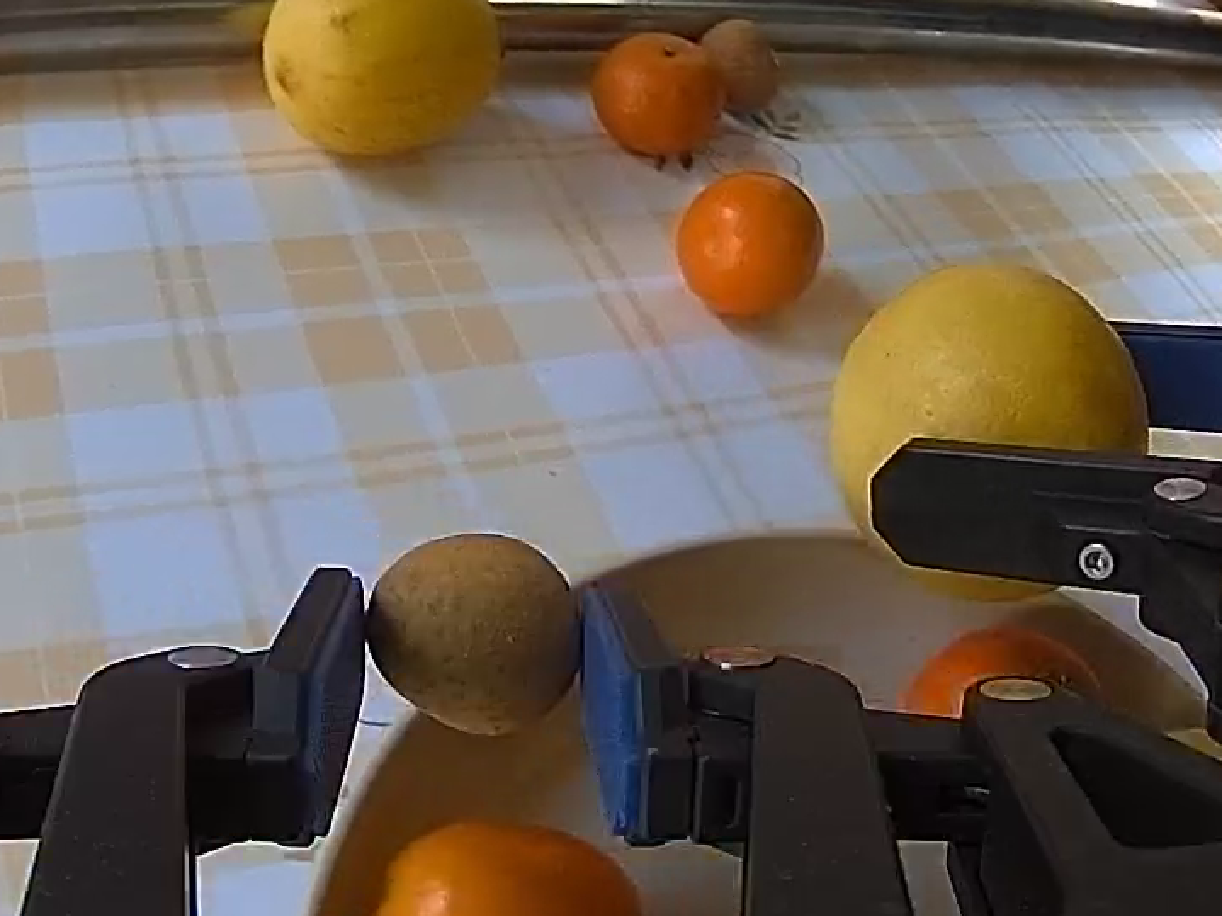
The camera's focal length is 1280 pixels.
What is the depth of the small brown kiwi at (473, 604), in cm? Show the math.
True size ≈ 2.2 cm
Edge pixels: (473, 534), (473, 733)
Size in pixels = 733 - 534 = 199 px
Depth = focal length × true size / size in pixels = 1280 × 2.2 / 199 = 14.2 cm
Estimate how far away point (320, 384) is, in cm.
27.6
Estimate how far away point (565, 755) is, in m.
0.207
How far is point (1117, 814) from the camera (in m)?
0.080
